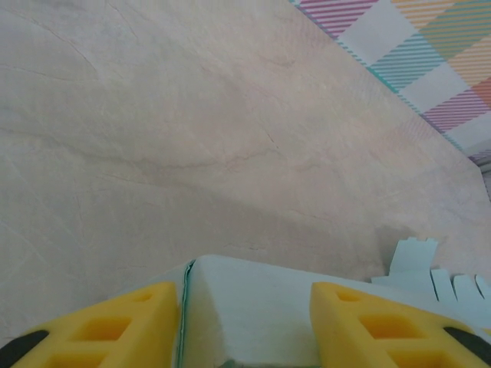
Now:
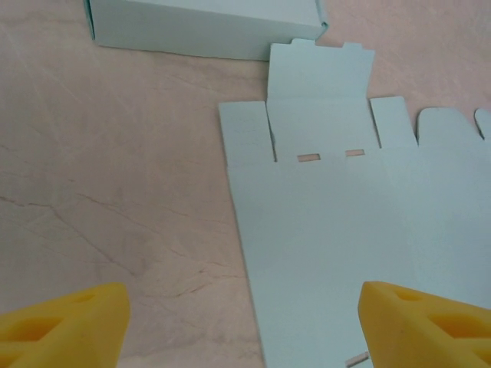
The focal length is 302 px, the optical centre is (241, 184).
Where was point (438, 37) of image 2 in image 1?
[331, 108]
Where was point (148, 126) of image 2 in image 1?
[85, 235]
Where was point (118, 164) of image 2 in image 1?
[54, 288]
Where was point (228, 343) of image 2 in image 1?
out of view
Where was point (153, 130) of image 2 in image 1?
[92, 239]
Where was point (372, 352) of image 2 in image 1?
on the gripper
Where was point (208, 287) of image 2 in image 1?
out of view
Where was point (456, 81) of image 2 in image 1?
[350, 144]
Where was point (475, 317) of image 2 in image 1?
on the gripper
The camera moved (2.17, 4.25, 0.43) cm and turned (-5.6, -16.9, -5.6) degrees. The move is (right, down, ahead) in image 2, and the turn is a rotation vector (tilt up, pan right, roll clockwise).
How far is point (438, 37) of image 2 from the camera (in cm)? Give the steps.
Same point in image 1: (331, 108)
Lens distortion: small
With the camera's turn undone = (331, 108) rotated by (5.6, 16.9, 5.6) degrees = (456, 77)
Disparity in y = 77 - 37 = 40 px
Pixels from centre = 77 - 184 = -107 px
Depth = (focal length * move down - pixels from centre * move ahead) / disparity = (302 * 4.25 - (-107) * 0.43) / 40 = (1283.5 - (-46.01)) / 40 = 1329.51 / 40 = 33.2 cm
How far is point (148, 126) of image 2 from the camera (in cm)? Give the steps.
Same point in image 1: (85, 235)
Lens distortion: small
With the camera's turn undone = (85, 235) rotated by (5.6, 16.9, 5.6) degrees = (184, 192)
Disparity in y = 192 - 126 = 66 px
Pixels from centre = 192 - 184 = 8 px
Depth = (focal length * move down - pixels from centre * move ahead) / disparity = (302 * 4.25 - 8 * 0.43) / 66 = (1283.5 - 3.44) / 66 = 1280.06 / 66 = 19.4 cm
